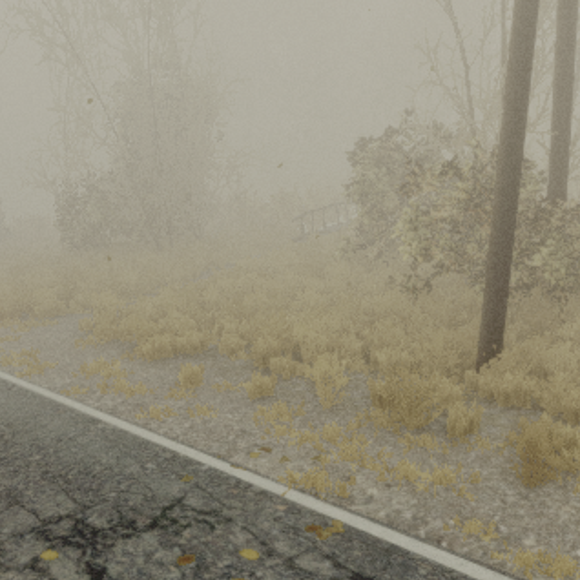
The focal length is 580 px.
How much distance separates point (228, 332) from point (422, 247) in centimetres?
363

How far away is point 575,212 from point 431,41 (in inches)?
1310

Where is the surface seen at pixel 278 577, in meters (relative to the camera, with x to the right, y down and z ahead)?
(-0.08, 2.06, 3.97)

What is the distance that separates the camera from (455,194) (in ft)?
33.9

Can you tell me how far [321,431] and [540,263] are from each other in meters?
4.77

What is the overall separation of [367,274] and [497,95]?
4.53 m

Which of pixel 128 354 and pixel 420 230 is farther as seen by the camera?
pixel 420 230

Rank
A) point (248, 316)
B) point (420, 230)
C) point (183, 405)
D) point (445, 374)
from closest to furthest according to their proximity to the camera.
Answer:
point (183, 405) → point (445, 374) → point (420, 230) → point (248, 316)

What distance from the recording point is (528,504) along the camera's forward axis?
17.1 feet

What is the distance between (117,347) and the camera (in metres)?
10.7

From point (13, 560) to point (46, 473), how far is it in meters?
1.53

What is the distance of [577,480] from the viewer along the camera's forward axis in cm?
556

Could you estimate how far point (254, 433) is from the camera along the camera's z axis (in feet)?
22.3

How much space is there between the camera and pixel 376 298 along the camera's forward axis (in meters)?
11.4

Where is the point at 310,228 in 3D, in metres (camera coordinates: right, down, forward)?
(0.69, -2.41, 26.22)

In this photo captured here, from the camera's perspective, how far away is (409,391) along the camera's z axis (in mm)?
6566

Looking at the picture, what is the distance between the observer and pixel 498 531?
15.8 ft

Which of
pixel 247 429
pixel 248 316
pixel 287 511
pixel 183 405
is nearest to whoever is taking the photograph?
pixel 287 511

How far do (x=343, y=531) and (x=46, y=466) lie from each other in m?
3.23

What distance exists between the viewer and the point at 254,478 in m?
5.46

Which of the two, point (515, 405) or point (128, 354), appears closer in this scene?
point (515, 405)

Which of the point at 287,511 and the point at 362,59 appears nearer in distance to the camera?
the point at 287,511
